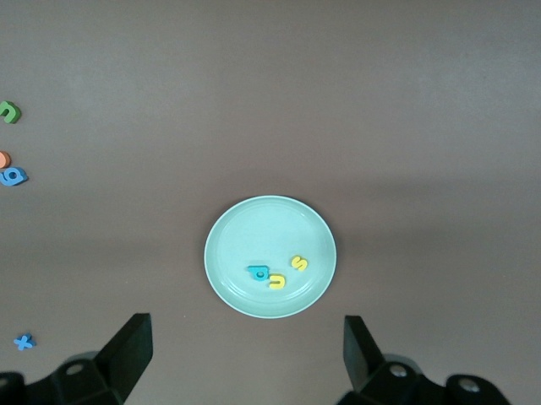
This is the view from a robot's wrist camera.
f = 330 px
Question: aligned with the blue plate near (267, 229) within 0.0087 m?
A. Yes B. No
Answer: B

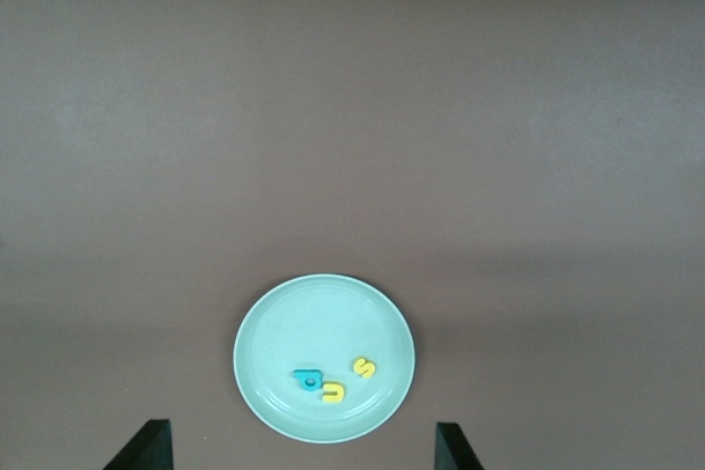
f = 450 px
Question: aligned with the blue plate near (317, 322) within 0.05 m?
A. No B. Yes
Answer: B

